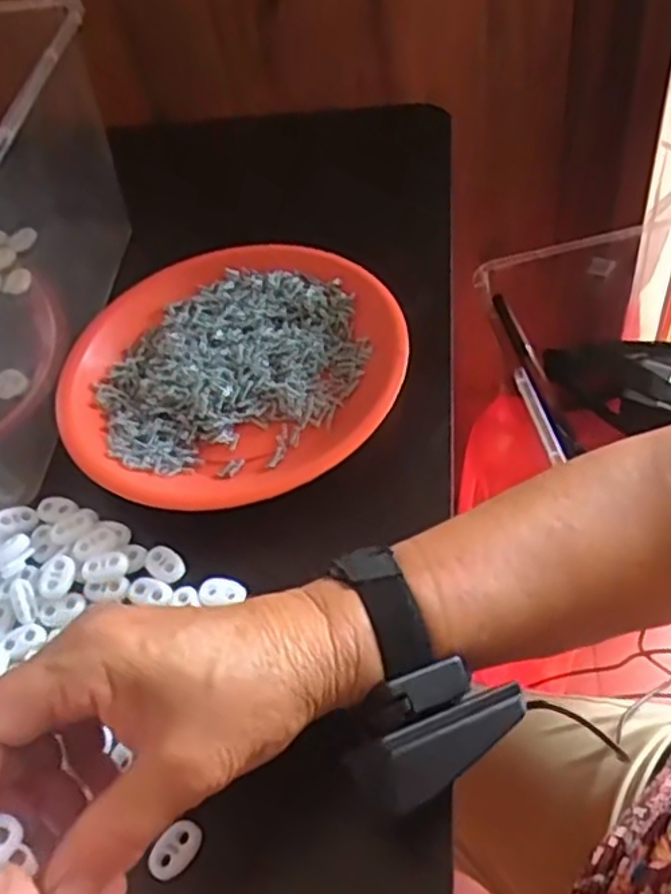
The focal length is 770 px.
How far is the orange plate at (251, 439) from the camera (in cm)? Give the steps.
Edges: (58, 379), (405, 379)
True size ≈ 20.1 cm
Size in pixels = 405 − 58 = 347 px
Distance = focal length × true size / size in pixels = 770 × 20.1 / 347 = 44.6 cm
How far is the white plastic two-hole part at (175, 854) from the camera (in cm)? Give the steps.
Edges: (196, 823), (153, 878)
True size ≈ 2.7 cm
Size in pixels = √((196 − 153)² + (878 − 823)²) = 70 px
Distance = focal length × true size / size in pixels = 770 × 2.7 / 70 = 29.7 cm
